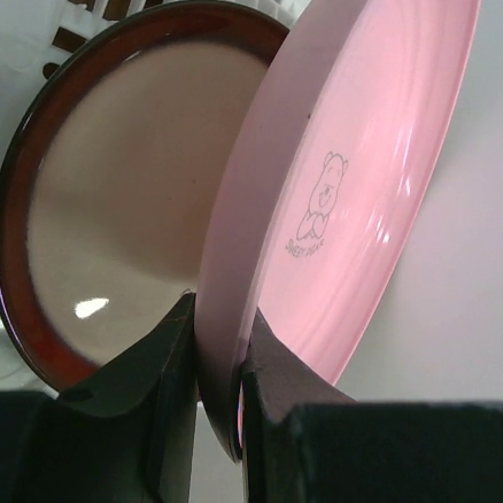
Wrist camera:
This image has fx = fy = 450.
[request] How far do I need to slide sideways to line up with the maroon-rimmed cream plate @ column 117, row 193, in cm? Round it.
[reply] left 5
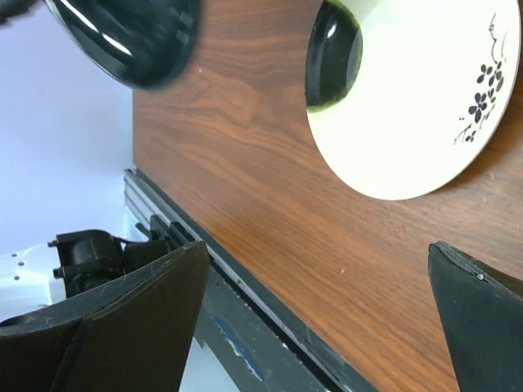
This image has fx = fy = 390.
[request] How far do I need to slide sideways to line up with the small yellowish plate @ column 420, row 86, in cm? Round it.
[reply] right 6
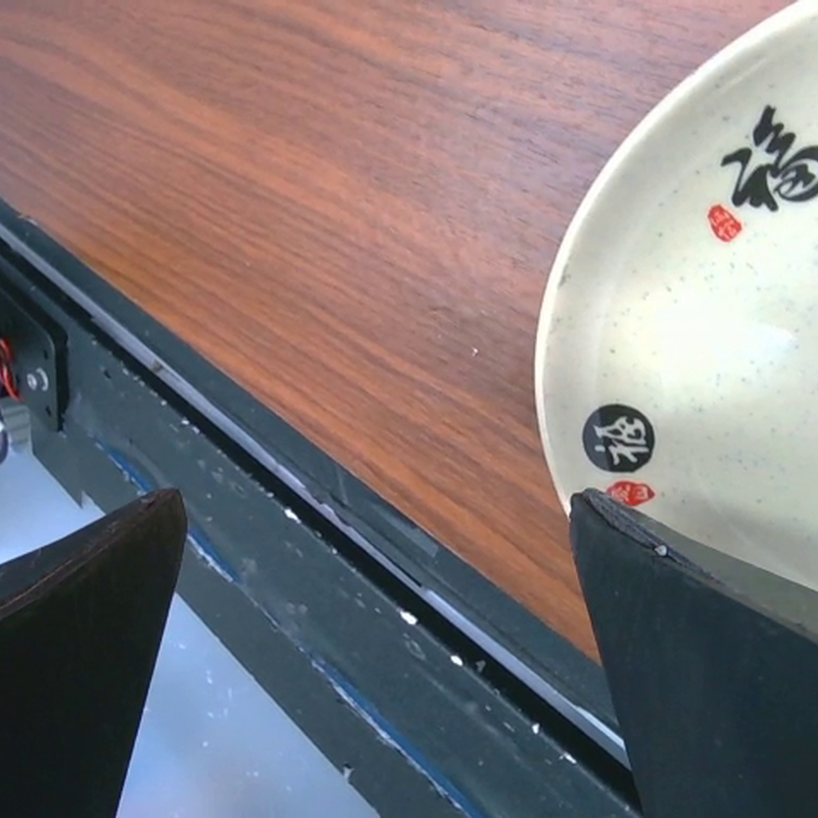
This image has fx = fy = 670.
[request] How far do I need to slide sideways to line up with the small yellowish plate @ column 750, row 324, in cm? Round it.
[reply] right 8
